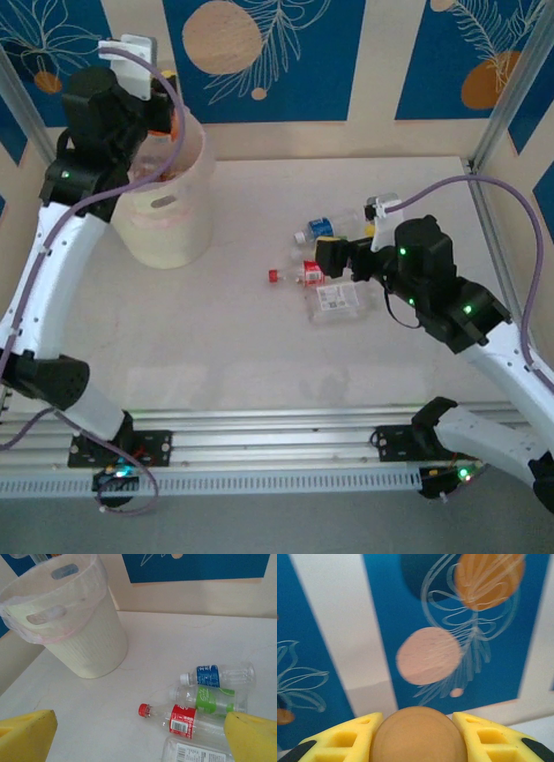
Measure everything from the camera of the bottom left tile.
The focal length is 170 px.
Which way should you move, and how far in each direction, so you point directly at the white-labelled bottle at (194,754)? (in centimetres) Reply in plain English.
Roughly 10 centimeters to the right and 22 centimeters down.
how much sideways and how much vertical for the gripper to target the red-capped bottle at (177,718)
(in centimetres) Reply in plain English.
8 centimeters to the right and 19 centimeters down, roughly.
Depth to the red-capped bottle at (177,718), please. (in centimetres) Reply in plain English.
Estimated at 34 centimeters.
How far does the TCP still need to travel forward to reach the level of the white-labelled bottle at (194,754)? (in centimetres) Reply in plain English.
13 centimeters from the fingertips.
